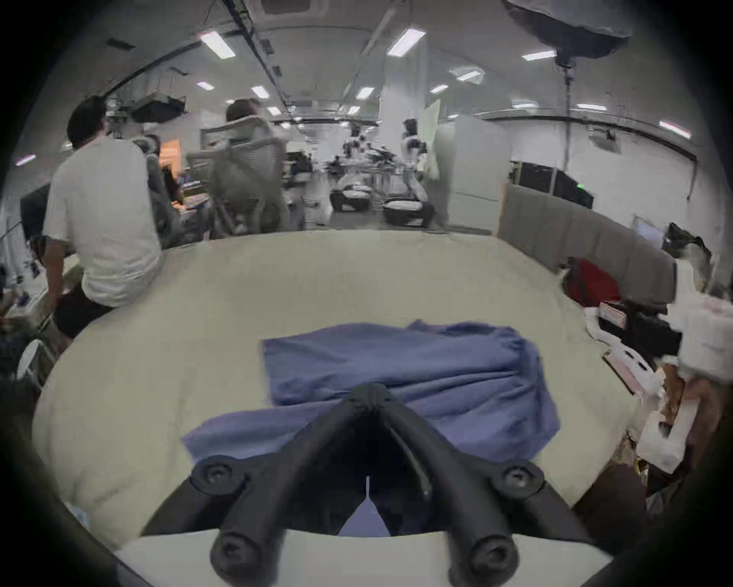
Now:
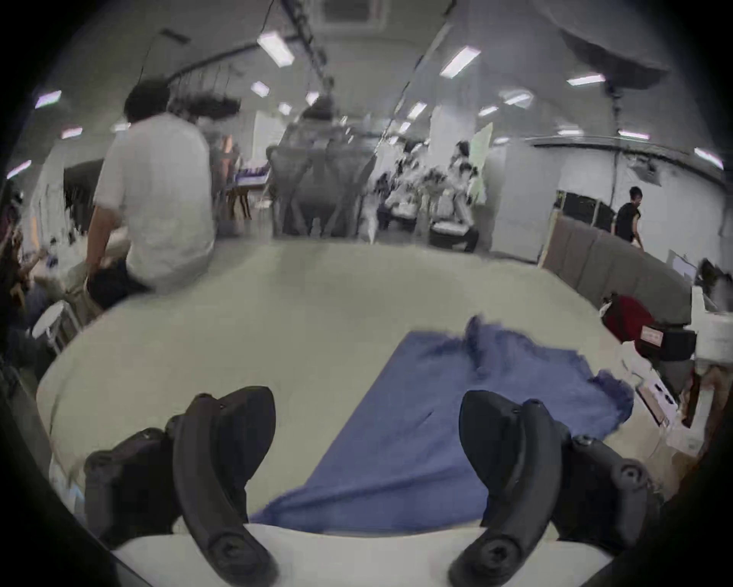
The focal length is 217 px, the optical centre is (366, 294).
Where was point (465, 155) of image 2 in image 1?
[413, 133]
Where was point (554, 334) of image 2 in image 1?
[509, 304]
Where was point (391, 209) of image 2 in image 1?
[344, 191]
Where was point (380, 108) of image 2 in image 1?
[328, 93]
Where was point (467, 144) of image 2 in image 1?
[414, 122]
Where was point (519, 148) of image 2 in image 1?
[469, 123]
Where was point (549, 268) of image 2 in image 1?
[503, 238]
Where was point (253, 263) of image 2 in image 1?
[196, 269]
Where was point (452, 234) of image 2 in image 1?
[406, 211]
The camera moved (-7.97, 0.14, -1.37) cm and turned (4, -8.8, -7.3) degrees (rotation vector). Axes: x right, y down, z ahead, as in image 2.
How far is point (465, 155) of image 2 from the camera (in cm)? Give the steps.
Same point in image 1: (413, 133)
Lens distortion: too large to triangulate
Depth ≈ 235.9 cm
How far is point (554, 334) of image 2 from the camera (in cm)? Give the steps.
Same point in image 1: (509, 304)
Lens distortion: too large to triangulate
Depth ≈ 49.6 cm
